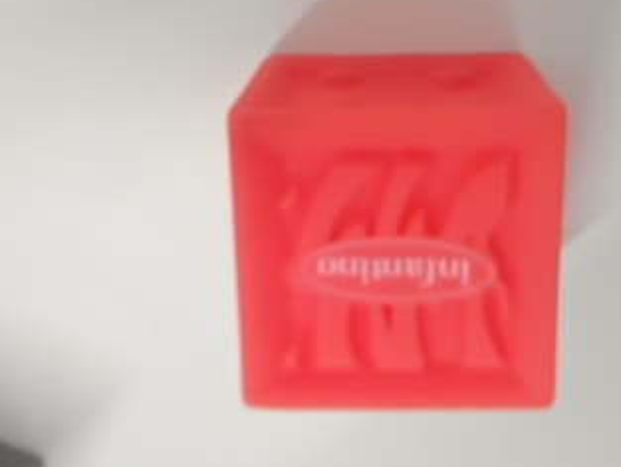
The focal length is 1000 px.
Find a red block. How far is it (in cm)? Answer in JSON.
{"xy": [397, 181], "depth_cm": 16.3}
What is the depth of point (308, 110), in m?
0.160
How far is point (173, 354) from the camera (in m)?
0.228
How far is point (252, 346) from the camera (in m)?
0.169
